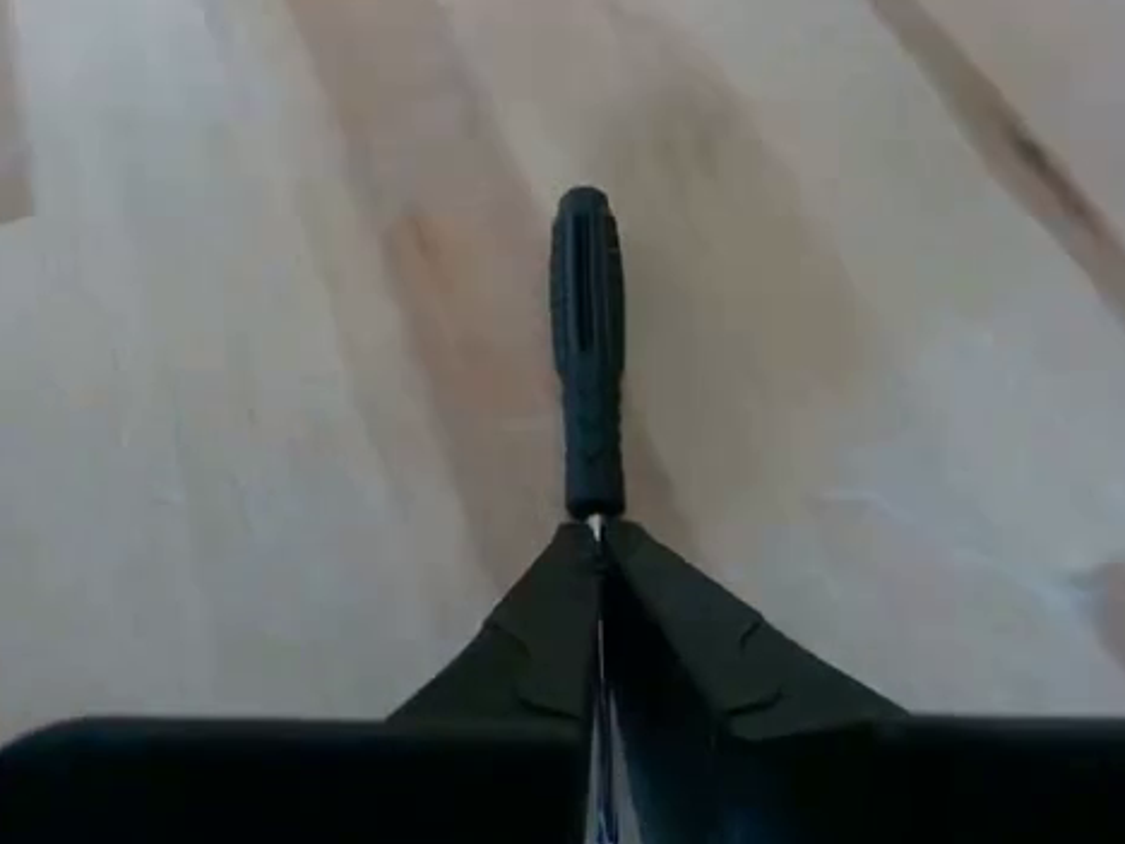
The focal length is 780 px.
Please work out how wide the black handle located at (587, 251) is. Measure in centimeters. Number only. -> 1.0
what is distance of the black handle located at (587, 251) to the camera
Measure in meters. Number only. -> 0.121
